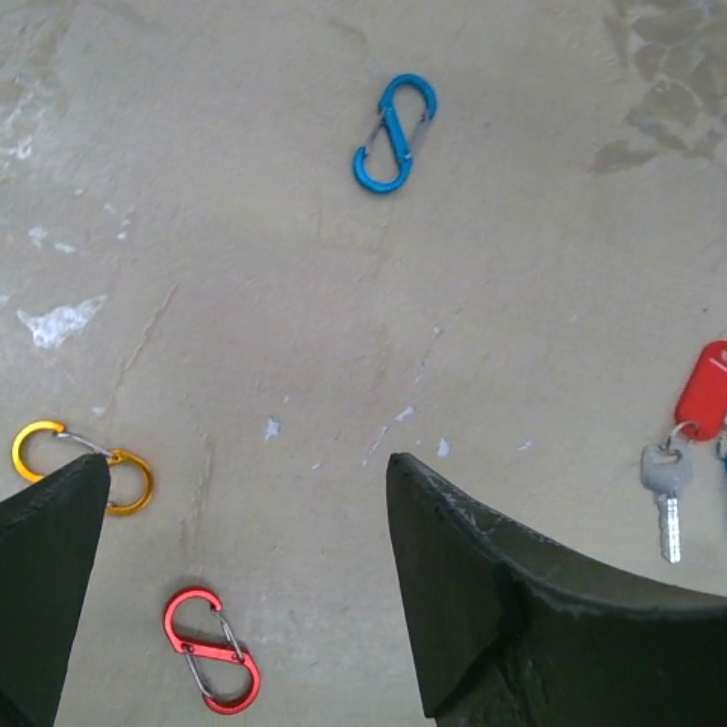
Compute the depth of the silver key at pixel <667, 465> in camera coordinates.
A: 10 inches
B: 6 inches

A: 10 inches

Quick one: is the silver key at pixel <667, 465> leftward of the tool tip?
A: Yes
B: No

B: No

